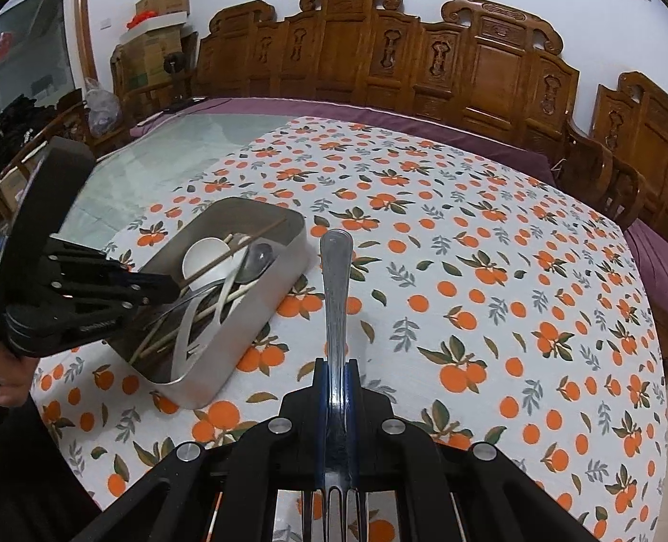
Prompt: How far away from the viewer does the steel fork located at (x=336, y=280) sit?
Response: The camera is 162 millimetres from the steel fork located at (x=336, y=280).

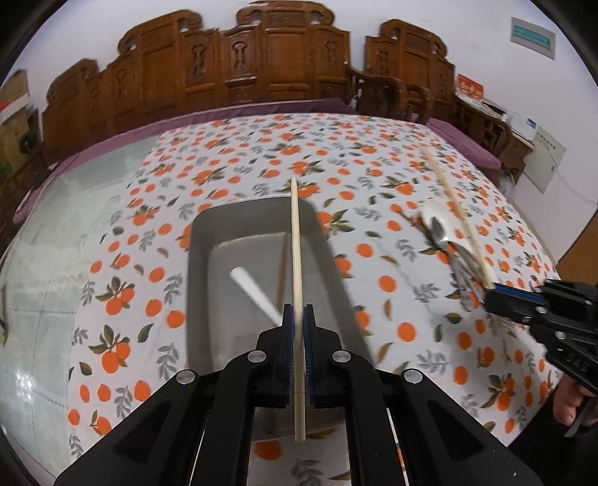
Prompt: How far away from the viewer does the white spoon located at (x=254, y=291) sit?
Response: The camera is 210 millimetres from the white spoon located at (x=254, y=291).

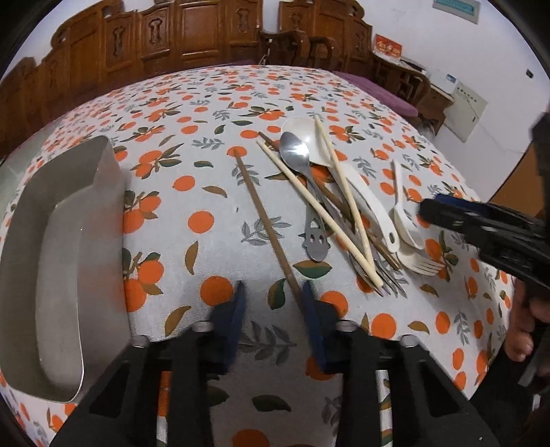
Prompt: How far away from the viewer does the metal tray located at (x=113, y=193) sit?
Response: The camera is 132 millimetres from the metal tray located at (x=113, y=193).

